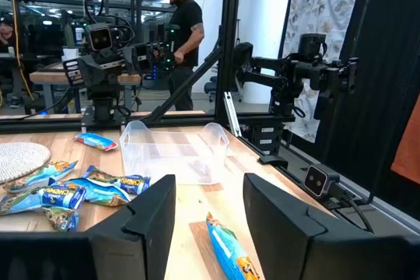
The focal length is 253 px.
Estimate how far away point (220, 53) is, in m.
0.74
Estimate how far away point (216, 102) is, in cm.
81.2
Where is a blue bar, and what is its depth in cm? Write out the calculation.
Location: (229, 249)
Endpoints: (215, 257), (240, 242)
Size in the image = sqrt((240 - 215)**2 + (257 - 242)**2) = 29 px
Actual size ~ 3.3 cm
Depth = focal length * actual size / size in the image = 253 * 3.3 / 29 = 28.8 cm
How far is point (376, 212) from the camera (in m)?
1.87
